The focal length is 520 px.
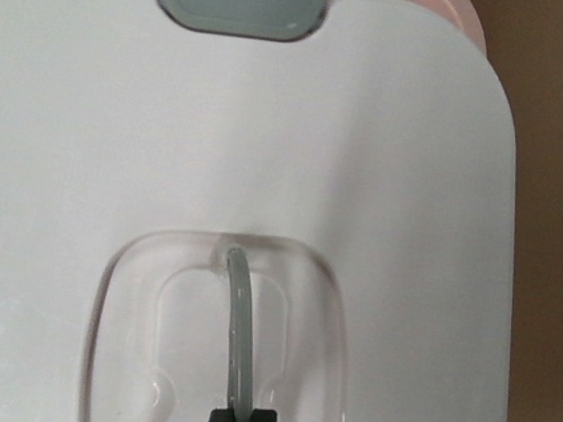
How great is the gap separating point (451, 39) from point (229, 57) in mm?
89

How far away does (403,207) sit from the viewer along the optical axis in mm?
203

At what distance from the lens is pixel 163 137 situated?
0.194 metres

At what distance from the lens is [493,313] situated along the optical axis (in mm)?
203

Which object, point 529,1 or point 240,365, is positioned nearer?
point 240,365

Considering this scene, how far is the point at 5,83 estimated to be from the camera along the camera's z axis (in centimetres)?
18.2

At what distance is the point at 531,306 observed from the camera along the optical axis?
399mm

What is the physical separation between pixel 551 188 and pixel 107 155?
1.108 ft

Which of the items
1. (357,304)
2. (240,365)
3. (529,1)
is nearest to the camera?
(240,365)

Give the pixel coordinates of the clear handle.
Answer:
[237, 321]

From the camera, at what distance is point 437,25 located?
210 mm

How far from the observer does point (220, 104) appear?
19.7 cm

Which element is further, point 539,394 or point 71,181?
point 539,394

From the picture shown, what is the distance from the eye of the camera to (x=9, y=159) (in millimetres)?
182

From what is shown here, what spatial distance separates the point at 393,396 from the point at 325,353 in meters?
0.031

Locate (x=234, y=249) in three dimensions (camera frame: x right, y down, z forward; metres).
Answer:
(-0.017, 0.015, 0.192)

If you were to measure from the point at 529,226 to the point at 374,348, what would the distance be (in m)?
0.252

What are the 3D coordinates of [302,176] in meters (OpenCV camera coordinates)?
(0.008, -0.013, 0.198)
